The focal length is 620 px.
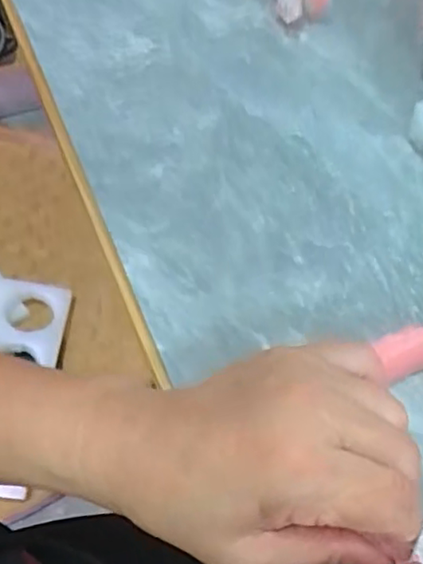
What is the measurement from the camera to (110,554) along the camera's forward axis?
0.355 m

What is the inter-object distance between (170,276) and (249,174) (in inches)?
2.58

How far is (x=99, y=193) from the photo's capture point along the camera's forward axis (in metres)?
0.307

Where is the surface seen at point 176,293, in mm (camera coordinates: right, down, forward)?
(-14, 7, 278)

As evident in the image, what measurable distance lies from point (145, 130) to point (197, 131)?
25 millimetres

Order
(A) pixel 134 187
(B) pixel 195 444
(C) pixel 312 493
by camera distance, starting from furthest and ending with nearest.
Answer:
(A) pixel 134 187 > (B) pixel 195 444 > (C) pixel 312 493

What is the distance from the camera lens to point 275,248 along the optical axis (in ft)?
0.938

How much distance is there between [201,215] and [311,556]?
16.6 centimetres

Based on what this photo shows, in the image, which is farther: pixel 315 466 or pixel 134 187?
pixel 134 187

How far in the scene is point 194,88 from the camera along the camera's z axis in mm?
344

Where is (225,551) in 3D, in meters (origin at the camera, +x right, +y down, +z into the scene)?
(0.004, 0.086, 0.187)

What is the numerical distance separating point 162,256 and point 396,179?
0.388ft

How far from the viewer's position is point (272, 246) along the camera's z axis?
28.7 cm

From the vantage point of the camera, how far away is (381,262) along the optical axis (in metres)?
0.282

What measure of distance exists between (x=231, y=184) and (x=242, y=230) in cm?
2.6

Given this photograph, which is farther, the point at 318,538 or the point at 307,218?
the point at 307,218

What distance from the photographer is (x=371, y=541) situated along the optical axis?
19.1cm

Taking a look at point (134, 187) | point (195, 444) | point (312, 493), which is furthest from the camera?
point (134, 187)

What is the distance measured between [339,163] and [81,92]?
13.4cm

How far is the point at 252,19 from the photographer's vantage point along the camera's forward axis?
1.216 ft

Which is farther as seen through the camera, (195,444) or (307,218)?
(307,218)

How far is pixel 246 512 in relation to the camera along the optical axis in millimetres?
176

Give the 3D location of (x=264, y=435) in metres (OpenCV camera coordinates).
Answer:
(0.016, 0.046, 0.179)
